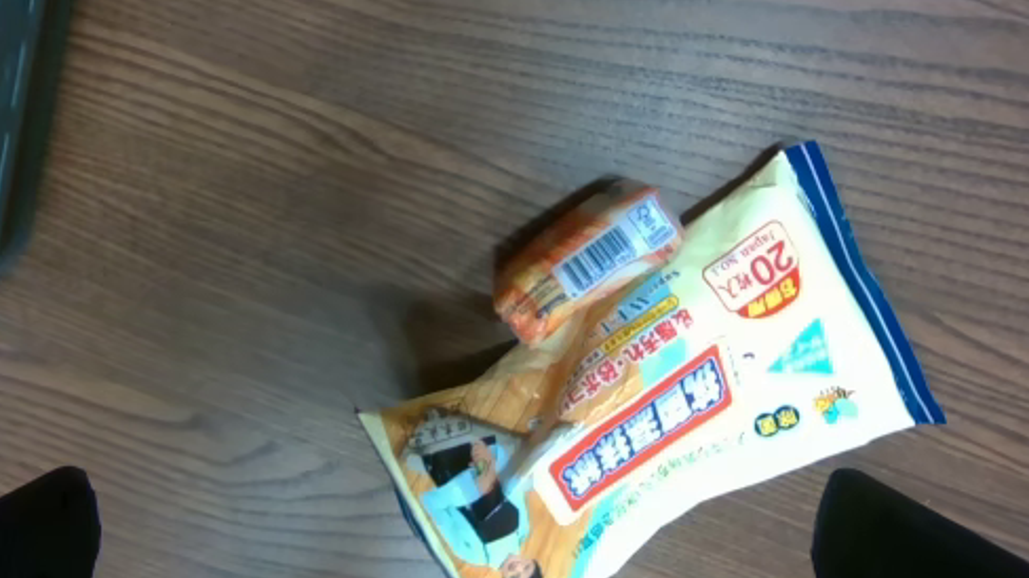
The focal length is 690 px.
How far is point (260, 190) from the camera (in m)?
0.310
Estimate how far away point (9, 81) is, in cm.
25.6
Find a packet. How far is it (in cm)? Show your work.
Position in the image: (732, 370)
Edge pixels: (405, 515), (873, 281)
Apparent size = sqrt((873 - 405)^2 + (515 - 281)^2) = 523 px
Actual size ≈ 21.9 cm
Distance = focal length * actual size / apparent size = 690 * 21.9 / 523 = 28.9 cm
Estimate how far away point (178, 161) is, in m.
0.310
